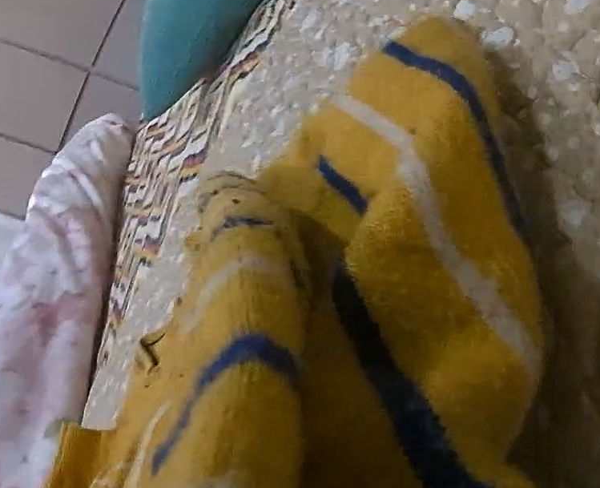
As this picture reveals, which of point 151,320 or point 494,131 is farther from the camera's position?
point 151,320

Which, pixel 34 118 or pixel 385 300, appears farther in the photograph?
pixel 34 118

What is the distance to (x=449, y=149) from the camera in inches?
3.73

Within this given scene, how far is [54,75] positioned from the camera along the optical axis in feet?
5.80

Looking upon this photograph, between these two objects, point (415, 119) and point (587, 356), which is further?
point (415, 119)

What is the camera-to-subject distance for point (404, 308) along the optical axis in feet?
0.26

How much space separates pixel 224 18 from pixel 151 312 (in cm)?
33.6

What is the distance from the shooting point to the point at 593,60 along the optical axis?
0.11 m

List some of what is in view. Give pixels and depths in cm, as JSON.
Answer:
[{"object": "sweater", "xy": [369, 372], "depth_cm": 7.5}]

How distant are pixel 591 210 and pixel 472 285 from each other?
0.04 m

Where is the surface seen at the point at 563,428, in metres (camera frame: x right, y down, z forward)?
(0.054, 0.035, 0.084)

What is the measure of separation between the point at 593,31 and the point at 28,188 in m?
2.38

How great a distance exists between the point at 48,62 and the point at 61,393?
5.378ft

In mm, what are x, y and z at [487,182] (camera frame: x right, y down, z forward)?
(37, -13, 92)

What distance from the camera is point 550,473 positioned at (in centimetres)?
8.1

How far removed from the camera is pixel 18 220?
2138mm

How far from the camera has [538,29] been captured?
12.8 cm

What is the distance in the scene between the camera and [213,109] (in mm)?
503
